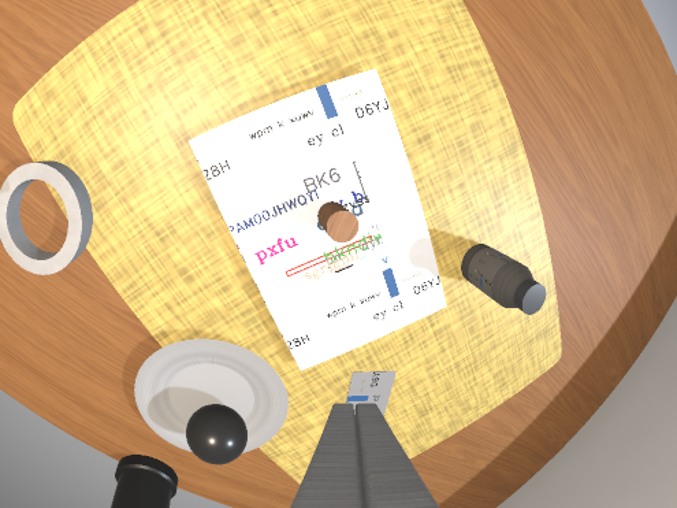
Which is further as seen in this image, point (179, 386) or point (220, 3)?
point (179, 386)

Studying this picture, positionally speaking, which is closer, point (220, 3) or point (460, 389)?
point (220, 3)

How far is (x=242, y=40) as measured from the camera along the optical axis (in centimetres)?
25.7

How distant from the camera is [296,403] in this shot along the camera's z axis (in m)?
0.379

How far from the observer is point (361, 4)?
0.267 m

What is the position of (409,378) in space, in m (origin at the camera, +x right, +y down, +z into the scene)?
(0.087, 0.148, 0.403)

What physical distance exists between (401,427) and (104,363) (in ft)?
1.239

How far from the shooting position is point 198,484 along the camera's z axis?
0.394 metres

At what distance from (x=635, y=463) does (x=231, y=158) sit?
32.63 inches

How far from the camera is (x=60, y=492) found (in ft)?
4.393

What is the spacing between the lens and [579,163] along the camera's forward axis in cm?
36.7

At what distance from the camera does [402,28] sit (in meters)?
0.281

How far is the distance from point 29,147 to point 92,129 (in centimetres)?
7.5

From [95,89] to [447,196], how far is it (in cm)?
34.9

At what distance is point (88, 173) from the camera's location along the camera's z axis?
0.258 metres

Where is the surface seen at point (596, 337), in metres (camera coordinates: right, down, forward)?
(0.441, 0.132, 0.480)
